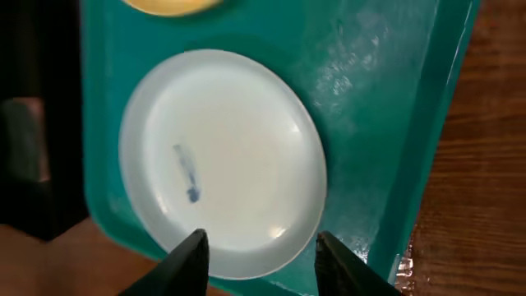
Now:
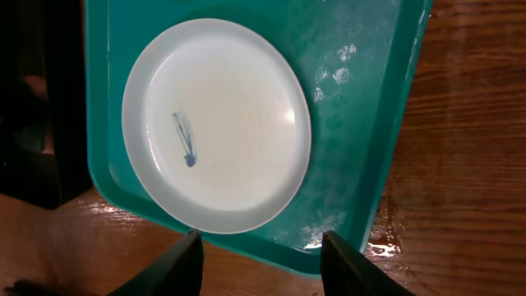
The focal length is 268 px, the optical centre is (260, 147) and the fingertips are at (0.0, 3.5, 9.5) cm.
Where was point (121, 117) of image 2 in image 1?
[119, 148]
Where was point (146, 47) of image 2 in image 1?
[144, 75]
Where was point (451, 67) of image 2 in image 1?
[488, 111]
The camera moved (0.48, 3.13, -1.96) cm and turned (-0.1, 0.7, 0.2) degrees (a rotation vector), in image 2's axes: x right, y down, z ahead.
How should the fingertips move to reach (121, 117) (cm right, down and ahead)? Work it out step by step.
In image 1: (119, 148)
Lens distortion: small
With the camera's turn undone = (119, 148) rotated by (0.1, -0.7, -0.2) degrees = (115, 148)
Disparity in y = 148 − 117 = 31 px
Pixels from centre = 148 − 147 = 1 px
Depth = (focal length × move down − pixels from centre × move ahead) / disparity = (268 × 3.13 − 1 × (-1.96)) / 31 = (838.84 − (-1.96)) / 31 = 840.8 / 31 = 27.1 cm
Right of the camera = (x − centre x) × depth / focal length = (121 − 260) × 27.1 / 268 = -14.1 cm
Down from the camera = (y − centre y) × depth / focal length = (117 − 147) × 27.1 / 268 = -3.0 cm
Offset = (right, down, depth) − fingertips = (-14.1, -3.0, 27.1) − (0.0, 3.5, 9.5) = (-14.1, -6.5, 17.6) cm
Is that point where the fingertips would close? no
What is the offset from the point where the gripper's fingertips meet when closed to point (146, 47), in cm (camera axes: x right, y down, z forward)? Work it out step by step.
In image 1: (144, 75)
Lens distortion: small
With the camera's turn undone = (144, 75) rotated by (0.1, -0.7, -0.2) degrees = (140, 75)
Disparity in y = 75 − 47 = 28 px
Pixels from centre = 75 − 147 = -72 px
Depth = (focal length × move down − pixels from centre × move ahead) / disparity = (268 × 3.13 − (-72) × (-1.96)) / 28 = (838.84 − 141.12) / 28 = 697.72 / 28 = 24.9 cm
Right of the camera ≈ -10.7 cm
Down from the camera ≈ -9.4 cm
Offset = (right, down, depth) − fingertips = (-10.7, -9.4, 24.9) − (0.0, 3.5, 9.5) = (-10.7, -12.9, 15.4) cm
Is that point where the fingertips would close? no
